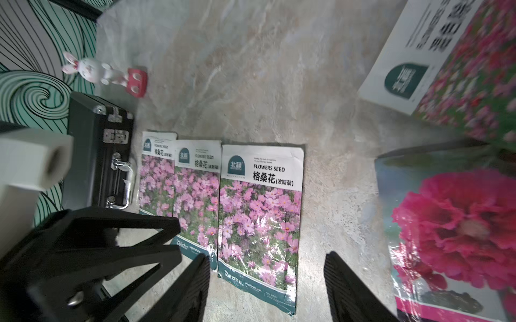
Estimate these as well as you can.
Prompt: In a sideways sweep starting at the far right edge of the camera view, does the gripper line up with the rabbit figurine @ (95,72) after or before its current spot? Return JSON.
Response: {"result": "after"}

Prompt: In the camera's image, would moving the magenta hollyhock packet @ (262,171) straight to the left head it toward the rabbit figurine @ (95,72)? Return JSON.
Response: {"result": "yes"}

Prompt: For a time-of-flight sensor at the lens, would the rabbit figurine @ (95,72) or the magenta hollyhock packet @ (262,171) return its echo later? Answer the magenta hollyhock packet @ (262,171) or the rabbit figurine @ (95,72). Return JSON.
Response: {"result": "the rabbit figurine"}

